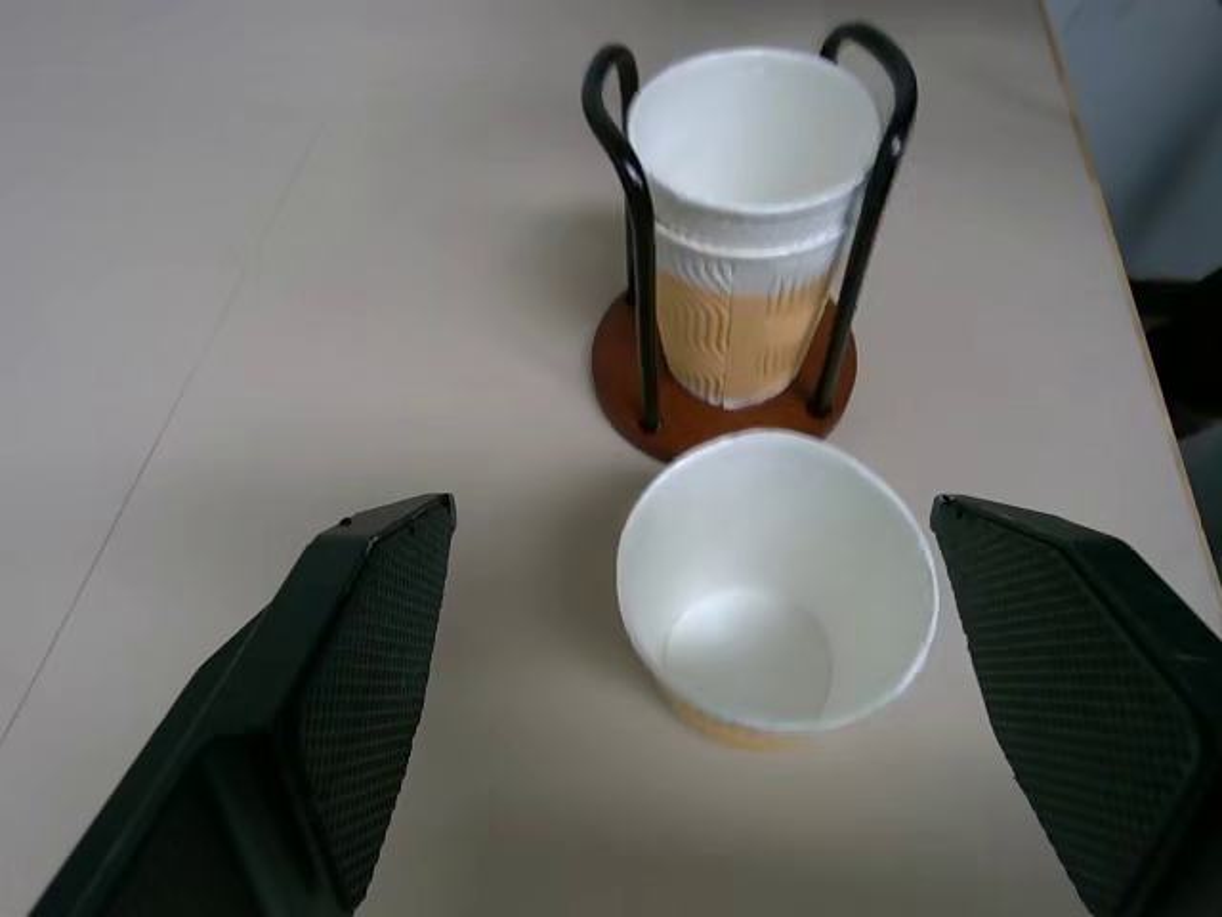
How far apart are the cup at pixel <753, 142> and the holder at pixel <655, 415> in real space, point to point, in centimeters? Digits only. 10
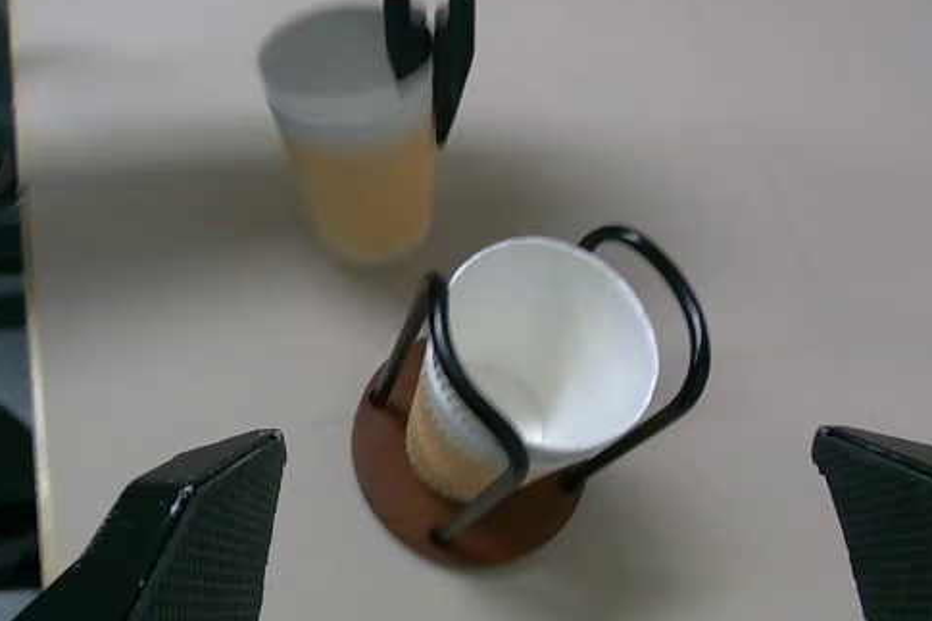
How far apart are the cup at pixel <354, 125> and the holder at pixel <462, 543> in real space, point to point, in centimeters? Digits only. 17
